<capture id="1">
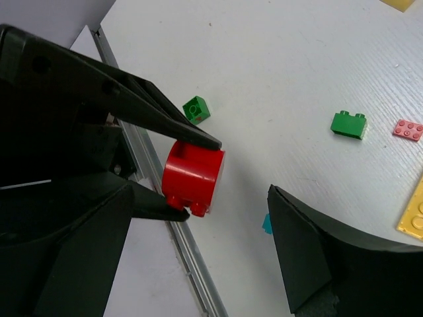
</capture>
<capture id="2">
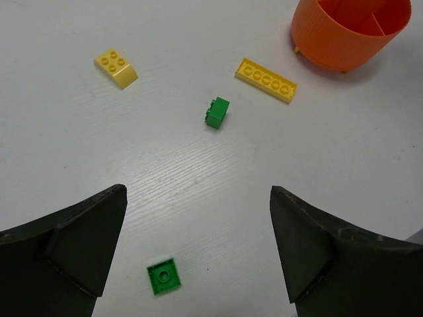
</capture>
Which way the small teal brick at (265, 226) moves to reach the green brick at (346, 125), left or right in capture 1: right.
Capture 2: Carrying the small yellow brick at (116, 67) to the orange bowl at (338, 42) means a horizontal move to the right in the frame.
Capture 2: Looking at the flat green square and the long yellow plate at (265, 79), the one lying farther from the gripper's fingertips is the long yellow plate.
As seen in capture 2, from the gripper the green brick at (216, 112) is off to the right.
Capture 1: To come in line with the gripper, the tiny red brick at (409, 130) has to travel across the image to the left.
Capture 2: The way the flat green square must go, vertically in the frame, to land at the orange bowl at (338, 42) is up.
